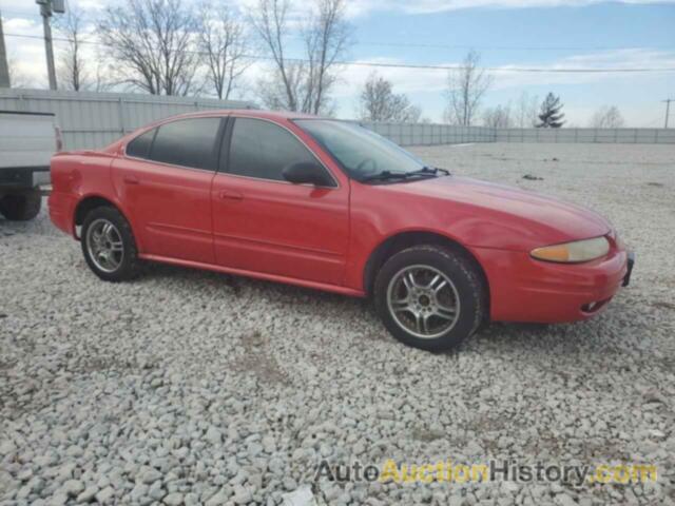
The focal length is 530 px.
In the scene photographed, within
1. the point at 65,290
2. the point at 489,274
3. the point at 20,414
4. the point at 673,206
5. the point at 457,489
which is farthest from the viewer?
the point at 673,206

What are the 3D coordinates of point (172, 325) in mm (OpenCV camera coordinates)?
(-1219, 534, 3896)

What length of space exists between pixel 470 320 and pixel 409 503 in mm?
1370

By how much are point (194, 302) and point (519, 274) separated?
259cm

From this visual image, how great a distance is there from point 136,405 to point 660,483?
99.7 inches

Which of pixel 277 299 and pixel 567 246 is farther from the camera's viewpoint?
pixel 277 299

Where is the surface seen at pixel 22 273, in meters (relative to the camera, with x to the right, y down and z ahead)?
(-3.03, 0.20, 5.08)

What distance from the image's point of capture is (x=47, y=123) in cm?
699

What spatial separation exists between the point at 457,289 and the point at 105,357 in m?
2.26

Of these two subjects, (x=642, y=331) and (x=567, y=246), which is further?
(x=642, y=331)

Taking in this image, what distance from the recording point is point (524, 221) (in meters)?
3.20

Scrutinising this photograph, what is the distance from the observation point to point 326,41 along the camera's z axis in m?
42.3

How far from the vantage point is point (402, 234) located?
3510mm

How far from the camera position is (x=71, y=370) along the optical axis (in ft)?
10.4

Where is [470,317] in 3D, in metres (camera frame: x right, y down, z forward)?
(0.83, 0.40, 3.26)

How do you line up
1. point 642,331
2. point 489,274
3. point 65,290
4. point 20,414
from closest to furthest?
1. point 20,414
2. point 489,274
3. point 642,331
4. point 65,290

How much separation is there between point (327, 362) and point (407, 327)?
58 cm

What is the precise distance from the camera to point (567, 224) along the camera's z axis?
3291mm

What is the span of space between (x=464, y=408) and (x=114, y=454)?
5.80ft

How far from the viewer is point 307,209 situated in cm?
371

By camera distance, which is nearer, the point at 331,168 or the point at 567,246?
the point at 567,246

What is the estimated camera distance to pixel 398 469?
2.36 meters

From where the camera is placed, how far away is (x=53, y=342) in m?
3.54
